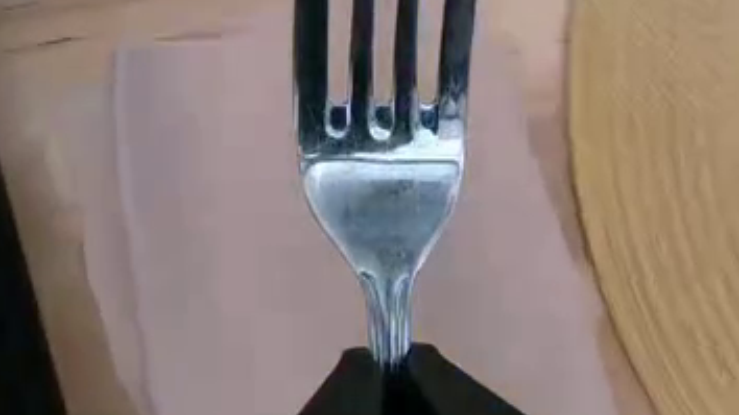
Question: Need to know if the steel fork at (383, 109) is further from the camera than the surface at (157, 309). Write 1 for yes and 0 for no.
Answer: 0

Question: Calculate the distance from the surface at (63, 159) to the pinkish napkin at (218, 236). Give it in millimeters.
Answer: I get 53mm.

Question: Find the difference in distance from the camera, the pinkish napkin at (218, 236) versus the surface at (435, 140). Give it in millimeters.
Answer: The gap is 96mm.

Question: Find the depth of the surface at (495, 330). Give it in millimeters.
Answer: It's roughly 199mm from the lens.

Question: Straight-line distance, the surface at (435, 140) to the steel fork at (383, 109) (millimeters)?
Answer: Approximately 9mm.

